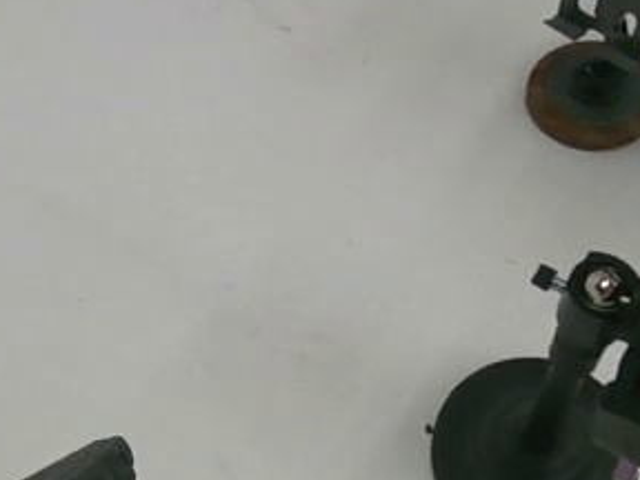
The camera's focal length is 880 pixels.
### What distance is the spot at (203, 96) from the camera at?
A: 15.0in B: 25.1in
B

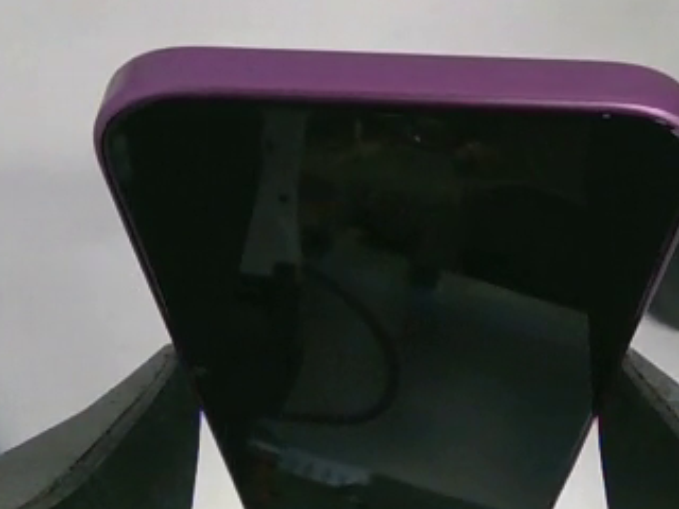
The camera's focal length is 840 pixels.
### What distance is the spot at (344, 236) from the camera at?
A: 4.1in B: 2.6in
A

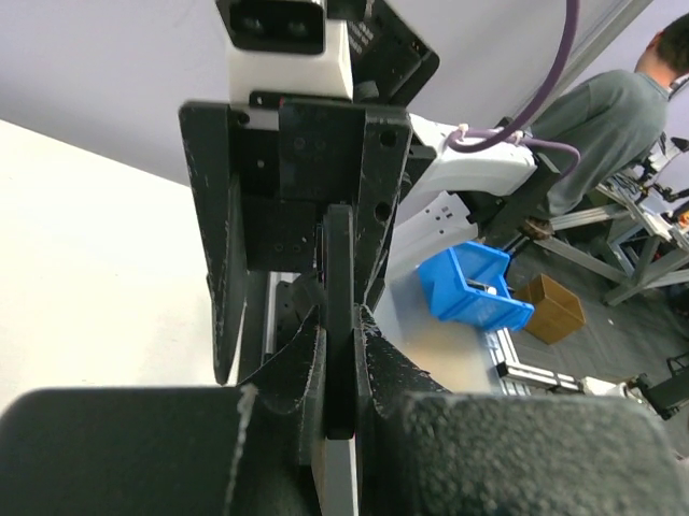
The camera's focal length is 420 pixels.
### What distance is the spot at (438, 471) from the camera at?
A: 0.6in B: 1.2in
B

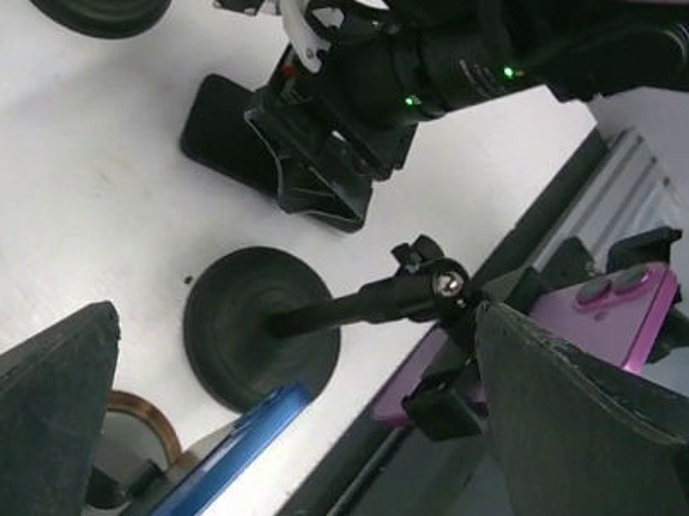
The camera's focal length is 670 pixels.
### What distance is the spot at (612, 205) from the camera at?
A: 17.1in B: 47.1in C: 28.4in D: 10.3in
C

